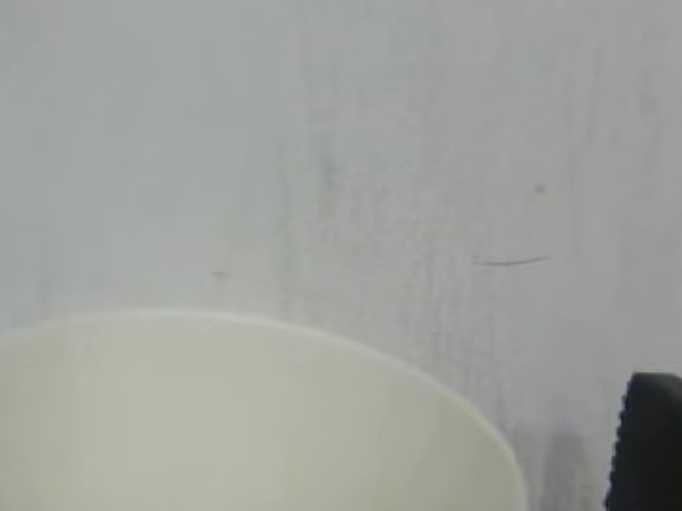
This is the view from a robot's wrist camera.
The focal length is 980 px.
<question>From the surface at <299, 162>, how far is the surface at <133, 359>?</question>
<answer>0.037 m.</answer>
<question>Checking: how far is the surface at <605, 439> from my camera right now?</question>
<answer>0.154 m.</answer>
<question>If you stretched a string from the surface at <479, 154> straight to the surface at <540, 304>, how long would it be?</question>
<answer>0.025 m.</answer>
